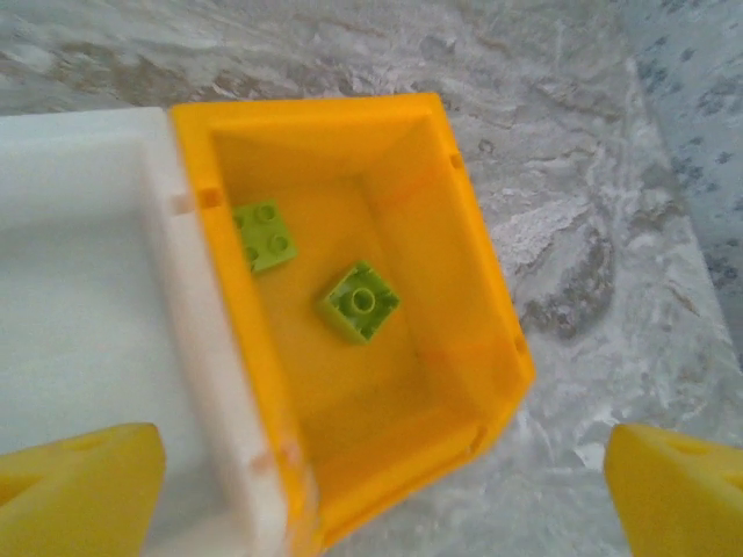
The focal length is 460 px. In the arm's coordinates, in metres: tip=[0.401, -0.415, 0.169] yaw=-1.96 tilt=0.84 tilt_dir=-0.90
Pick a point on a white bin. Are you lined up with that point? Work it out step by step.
White bin: pixel (80, 291)
Where the gripper would land if lowered straight down: (287, 431)
Error right in the image ≈ -0.073 m
Error up in the image ≈ 0.056 m
Image right, in the arm's axes = (cos(yaw), sin(yaw)) = (cos(-1.96), sin(-1.96)) = (-0.379, -0.925)
Image up, in the arm's axes = (-sin(yaw), cos(yaw)) = (0.925, -0.379)
Move = error right · image right + error up · image up = -0.073 · (-0.379, -0.925) + 0.056 · (0.925, -0.379) = (0.079, 0.046) m
Target = tip + move = (0.401, -0.415) + (0.079, 0.046) = (0.480, -0.369) m
Length of the move = √(0.079² + 0.046²) = 0.091 m
Lined up (within 0.02 m)? 0.091 ≥ 0.02, so no
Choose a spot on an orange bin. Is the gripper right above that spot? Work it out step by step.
Orange bin: pixel (488, 337)
Where the gripper would land if lowered straight down: (287, 431)
Error right in the image ≈ 0.100 m
Error up in the image ≈ 0.039 m
Image right, in the arm's axes = (cos(yaw), sin(yaw)) = (cos(-1.96), sin(-1.96)) = (-0.379, -0.925)
Image up, in the arm's axes = (-sin(yaw), cos(yaw)) = (0.925, -0.379)
Move = error right · image right + error up · image up = 0.100 · (-0.379, -0.925) + 0.039 · (0.925, -0.379) = (-0.002, -0.107) m
Target = tip + move = (0.401, -0.415) + (-0.002, -0.107) = (0.399, -0.522) m
Length of the move = √((-0.002)² + (-0.107)²) = 0.107 m
Lined up (within 0.02 m)? 0.107 ≥ 0.02, so no
